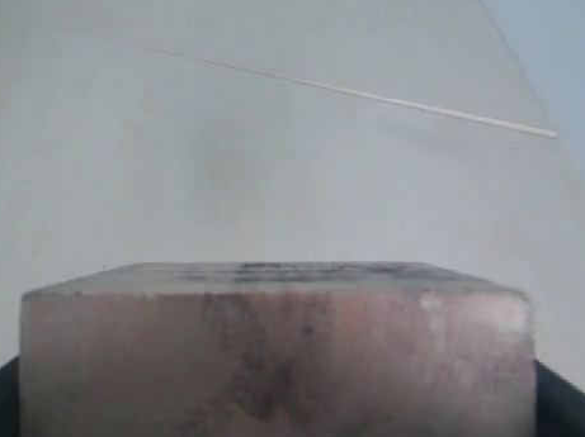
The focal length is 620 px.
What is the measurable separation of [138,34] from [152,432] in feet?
1.676

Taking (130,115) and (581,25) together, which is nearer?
(130,115)

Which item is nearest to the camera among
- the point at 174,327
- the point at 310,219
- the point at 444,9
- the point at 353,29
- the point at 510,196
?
the point at 174,327

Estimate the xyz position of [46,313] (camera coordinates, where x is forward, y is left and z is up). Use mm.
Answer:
(90, 36, -14)

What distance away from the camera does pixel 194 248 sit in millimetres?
411

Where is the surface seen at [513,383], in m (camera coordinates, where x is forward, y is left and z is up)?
(0.093, -0.032, -0.024)

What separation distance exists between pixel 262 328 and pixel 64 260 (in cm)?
31.5

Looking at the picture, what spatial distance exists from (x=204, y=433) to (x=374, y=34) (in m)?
0.635

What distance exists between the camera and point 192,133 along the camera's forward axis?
48.6 cm

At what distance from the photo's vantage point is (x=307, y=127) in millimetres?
533

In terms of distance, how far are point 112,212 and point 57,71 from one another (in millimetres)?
147

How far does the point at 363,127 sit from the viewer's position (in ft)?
1.821

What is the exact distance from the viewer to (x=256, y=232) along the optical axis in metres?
0.437

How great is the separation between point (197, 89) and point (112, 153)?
112 mm

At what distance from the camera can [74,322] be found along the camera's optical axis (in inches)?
3.51

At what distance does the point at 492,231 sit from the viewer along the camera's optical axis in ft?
1.677

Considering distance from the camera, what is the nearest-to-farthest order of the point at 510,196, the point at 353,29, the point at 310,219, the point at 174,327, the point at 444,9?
the point at 174,327 → the point at 310,219 → the point at 510,196 → the point at 353,29 → the point at 444,9

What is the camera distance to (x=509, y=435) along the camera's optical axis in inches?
3.66

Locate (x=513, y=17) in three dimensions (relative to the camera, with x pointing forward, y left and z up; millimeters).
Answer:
(679, -235, 215)

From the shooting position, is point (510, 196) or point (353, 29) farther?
point (353, 29)

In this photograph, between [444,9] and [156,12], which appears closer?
[156,12]

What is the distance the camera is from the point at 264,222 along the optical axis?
17.53 inches

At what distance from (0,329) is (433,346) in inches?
11.88
